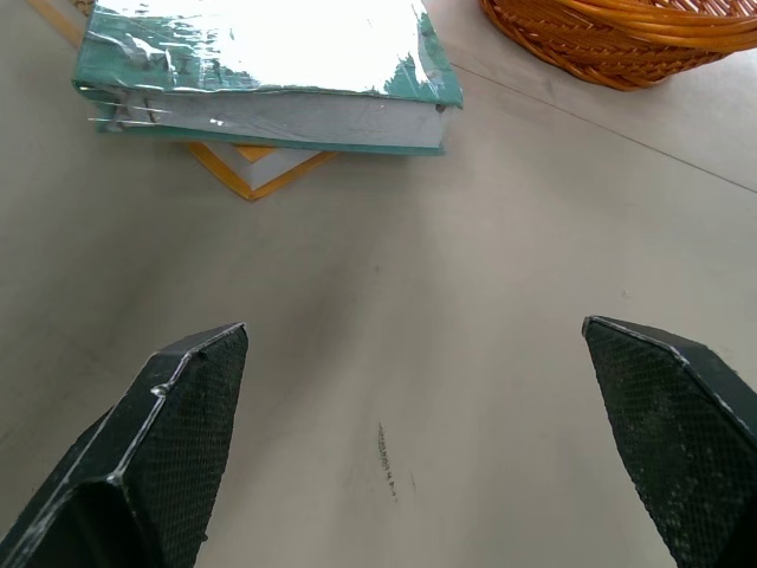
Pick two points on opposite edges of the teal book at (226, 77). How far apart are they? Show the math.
Actual size ≈ 15.7 cm
Edge pixels: (75, 77), (455, 77)
Size in the image = 455 - 75 = 380 px
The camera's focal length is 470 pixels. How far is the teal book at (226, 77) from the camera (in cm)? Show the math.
Depth = focal length · actual size / size in the image = 470 · 15.7 / 380 = 19.4 cm
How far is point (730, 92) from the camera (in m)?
0.383
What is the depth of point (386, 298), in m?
0.199
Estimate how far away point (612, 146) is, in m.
0.301
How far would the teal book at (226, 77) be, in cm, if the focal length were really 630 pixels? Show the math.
Depth = focal length · actual size / size in the image = 630 · 15.7 / 380 = 26.0 cm
